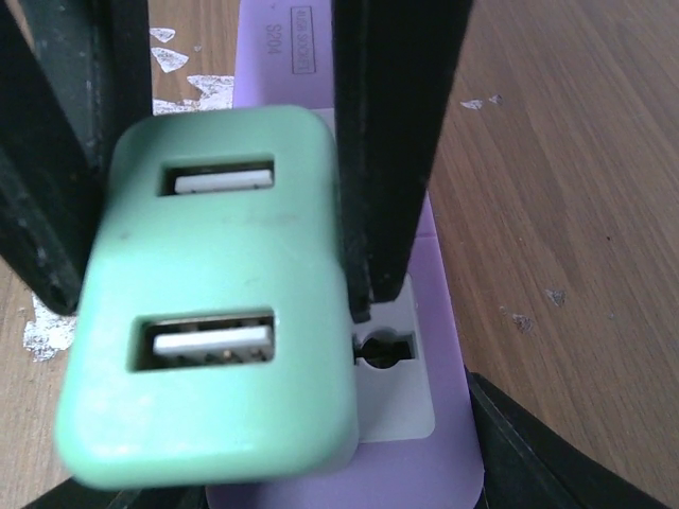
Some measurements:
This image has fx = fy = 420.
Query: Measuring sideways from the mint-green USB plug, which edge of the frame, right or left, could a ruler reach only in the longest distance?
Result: Right.
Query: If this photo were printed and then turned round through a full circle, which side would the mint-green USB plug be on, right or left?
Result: Left.
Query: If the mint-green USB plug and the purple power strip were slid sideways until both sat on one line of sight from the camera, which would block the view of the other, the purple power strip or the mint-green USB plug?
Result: The mint-green USB plug.
